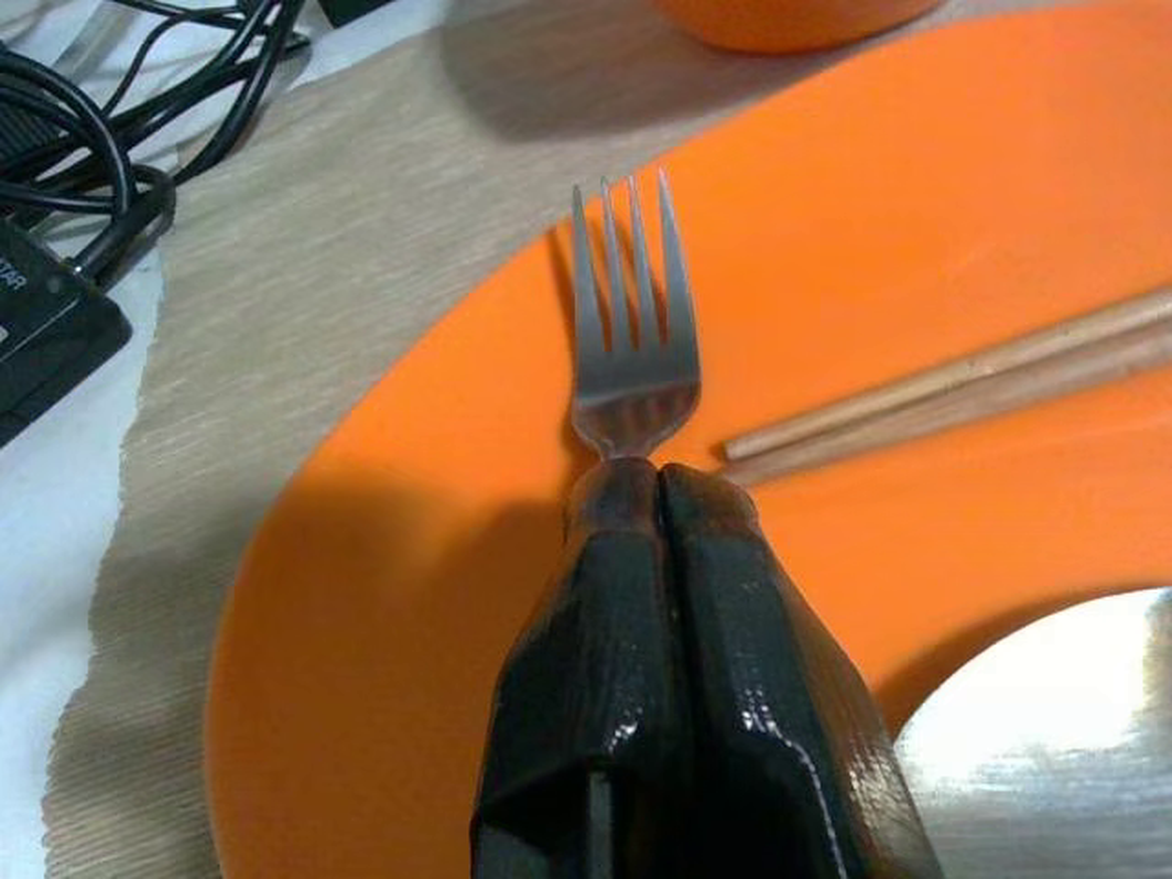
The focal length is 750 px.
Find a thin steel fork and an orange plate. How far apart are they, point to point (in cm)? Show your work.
Thin steel fork: pixel (636, 385), depth ~ 15.0 cm
Orange plate: pixel (958, 191), depth ~ 15.1 cm
Difference across the image ~ 7.7 cm
Depth difference = 15.1 - 15.0 = 0.1 cm
Distance = sqrt(difference across the image**2 + depth difference**2) = sqrt(7.7**2 + 0.1**2) = 7.7 cm
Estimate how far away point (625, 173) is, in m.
0.201
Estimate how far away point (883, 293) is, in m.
0.143
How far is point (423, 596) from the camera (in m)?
0.131
